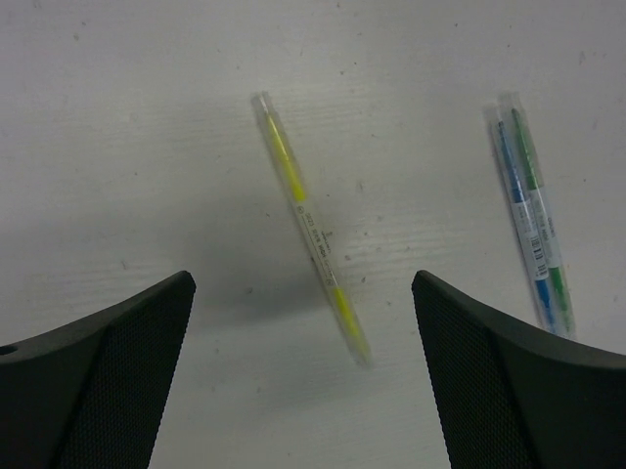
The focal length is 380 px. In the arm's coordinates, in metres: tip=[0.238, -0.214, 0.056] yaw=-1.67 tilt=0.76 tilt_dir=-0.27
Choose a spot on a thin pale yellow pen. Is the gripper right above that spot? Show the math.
Thin pale yellow pen: pixel (270, 126)
Where the gripper would land: (286, 275)
Offset right in the image: about -0.008 m
Offset up in the image: about 0.074 m
Image right, in the arm's axes = (cos(yaw), sin(yaw)) = (cos(-1.67), sin(-1.67)) = (-0.099, -0.995)
Image up, in the arm's axes = (-sin(yaw), cos(yaw)) = (0.995, -0.099)
Move = offset right * image right + offset up * image up = -0.008 * (-0.099, -0.995) + 0.074 * (0.995, -0.099) = (0.074, 0.001) m
Target = tip + move = (0.238, -0.214) + (0.074, 0.001) = (0.312, -0.213) m
Distance to move = sqrt(0.074^2 + 0.001^2) = 0.074 m
Lined up (within 0.02 m)? 0.074 >= 0.02, so no
